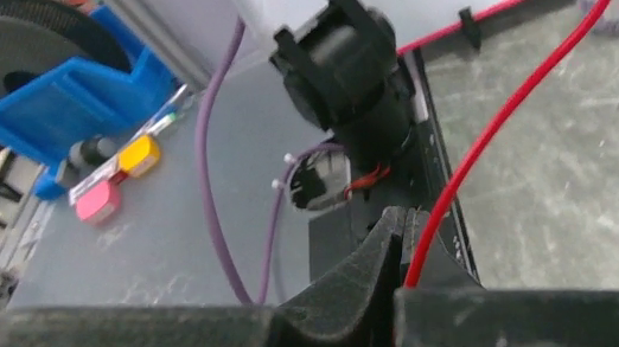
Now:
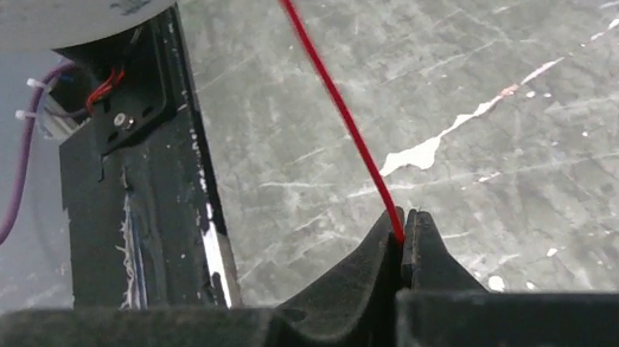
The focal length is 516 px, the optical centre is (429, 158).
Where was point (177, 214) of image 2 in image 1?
hidden
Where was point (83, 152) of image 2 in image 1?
[335, 230]
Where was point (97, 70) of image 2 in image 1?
[362, 162]
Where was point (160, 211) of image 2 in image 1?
hidden
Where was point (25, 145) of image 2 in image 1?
[275, 211]
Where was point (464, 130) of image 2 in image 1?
out of view
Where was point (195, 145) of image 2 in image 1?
[459, 253]
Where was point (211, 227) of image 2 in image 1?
hidden
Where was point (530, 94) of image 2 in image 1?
out of view
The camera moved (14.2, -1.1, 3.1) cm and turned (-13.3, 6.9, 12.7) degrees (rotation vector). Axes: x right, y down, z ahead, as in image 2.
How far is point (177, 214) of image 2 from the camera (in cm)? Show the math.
In image 1: hidden, so can't triangulate
Estimated depth ~ 33.2 cm
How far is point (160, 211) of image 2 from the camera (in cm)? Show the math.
In image 1: hidden, so can't triangulate
Estimated depth ~ 33.8 cm
